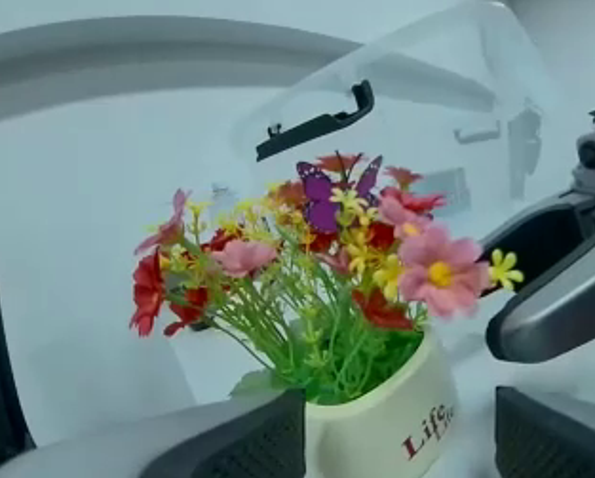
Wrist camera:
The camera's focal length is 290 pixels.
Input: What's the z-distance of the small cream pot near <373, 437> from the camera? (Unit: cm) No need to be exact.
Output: 12 centimetres.
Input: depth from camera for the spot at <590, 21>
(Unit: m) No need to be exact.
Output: 1.45 metres.
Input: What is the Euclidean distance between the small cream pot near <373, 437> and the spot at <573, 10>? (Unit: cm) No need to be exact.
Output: 383 centimetres.
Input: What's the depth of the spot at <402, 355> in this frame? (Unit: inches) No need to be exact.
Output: 6 inches.
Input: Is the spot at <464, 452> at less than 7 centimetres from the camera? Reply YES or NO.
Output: NO.
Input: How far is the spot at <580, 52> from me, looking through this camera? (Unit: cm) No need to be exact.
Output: 163 centimetres.
